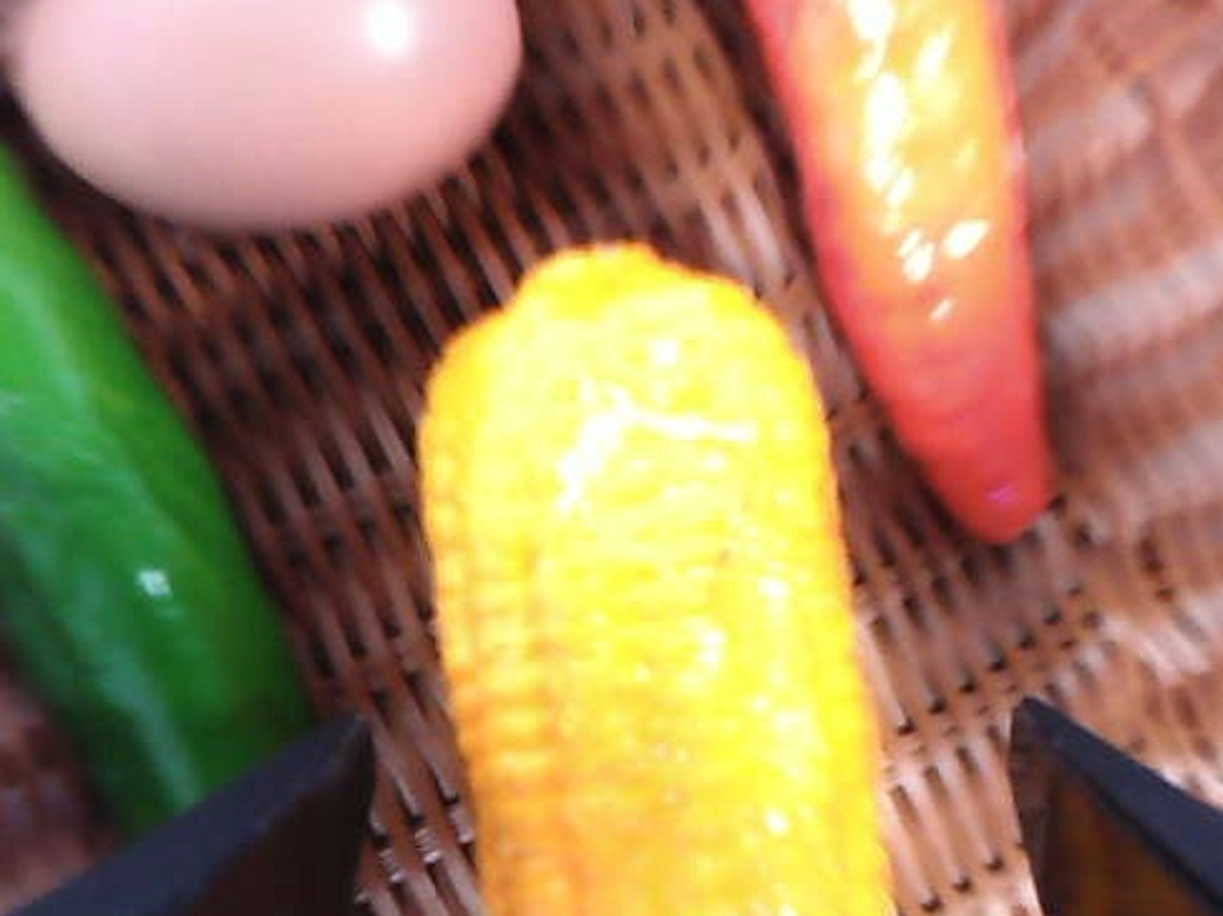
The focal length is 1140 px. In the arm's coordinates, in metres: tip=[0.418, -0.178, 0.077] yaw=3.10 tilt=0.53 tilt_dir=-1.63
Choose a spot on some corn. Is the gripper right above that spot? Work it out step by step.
Corn: pixel (653, 690)
Where the gripper would land: (705, 736)
Gap right in the picture ≈ -0.005 m
Gap up in the picture ≈ 0.006 m
Picture right, in the arm's axes = (cos(yaw), sin(yaw)) = (cos(3.10), sin(3.10)) = (-0.999, 0.042)
Picture up, in the arm's axes = (-sin(yaw), cos(yaw)) = (-0.042, -0.999)
Move = gap right * picture right + gap up * picture up = -0.005 * (-0.999, 0.042) + 0.006 * (-0.042, -0.999) = (0.005, -0.006) m
New position = tip + move = (0.418, -0.178) + (0.005, -0.006) = (0.423, -0.184) m
Length of the move = sqrt(0.005^2 + (-0.006)^2) = 0.008 m
Lined up (within 0.02 m)? 0.008 < 0.02, so yes
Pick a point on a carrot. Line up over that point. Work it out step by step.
Carrot: pixel (907, 159)
Where the gripper would land: (705, 736)
Gap right in the picture ≈ 0.026 m
Gap up in the picture ≈ 0.069 m
Picture right, in the arm's axes = (cos(yaw), sin(yaw)) = (cos(3.10), sin(3.10)) = (-0.999, 0.042)
Picture up, in the arm's axes = (-sin(yaw), cos(yaw)) = (-0.042, -0.999)
Move = gap right * picture right + gap up * picture up = 0.026 * (-0.999, 0.042) + 0.069 * (-0.042, -0.999) = (-0.029, -0.068) m
New position = tip + move = (0.418, -0.178) + (-0.029, -0.068) = (0.389, -0.246) m
Length of the move = sqrt((-0.029)^2 + (-0.068)^2) = 0.074 m
Lined up before moving (within 0.02 m)? 0.074 >= 0.02, so no
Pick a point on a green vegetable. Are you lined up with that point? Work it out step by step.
Green vegetable: pixel (49, 509)
Where the gripper would land: (705, 736)
Gap right in the picture ≈ -0.077 m
Gap up in the picture ≈ 0.027 m
Picture right, in the arm's axes = (cos(yaw), sin(yaw)) = (cos(3.10), sin(3.10)) = (-0.999, 0.042)
Picture up, in the arm's axes = (-sin(yaw), cos(yaw)) = (-0.042, -0.999)
Move = gap right * picture right + gap up * picture up = -0.077 * (-0.999, 0.042) + 0.027 * (-0.042, -0.999) = (0.076, -0.030) m
New position = tip + move = (0.418, -0.178) + (0.076, -0.030) = (0.494, -0.208) m
Length of the move = sqrt(0.076^2 + (-0.030)^2) = 0.082 m
Lined up (within 0.02 m)? 0.082 >= 0.02, so no
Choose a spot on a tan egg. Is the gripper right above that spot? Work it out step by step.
Tan egg: pixel (260, 41)
Where the gripper would land: (705, 736)
Gap right in the picture ≈ -0.051 m
Gap up in the picture ≈ 0.081 m
Picture right, in the arm's axes = (cos(yaw), sin(yaw)) = (cos(3.10), sin(3.10)) = (-0.999, 0.042)
Picture up, in the arm's axes = (-sin(yaw), cos(yaw)) = (-0.042, -0.999)
Move = gap right * picture right + gap up * picture up = -0.051 * (-0.999, 0.042) + 0.081 * (-0.042, -0.999) = (0.048, -0.083) m
New position = tip + move = (0.418, -0.178) + (0.048, -0.083) = (0.466, -0.261) m
Length of the move = sqrt(0.048^2 + (-0.083)^2) = 0.096 m
Lined up (within 0.02 m)? 0.096 >= 0.02, so no
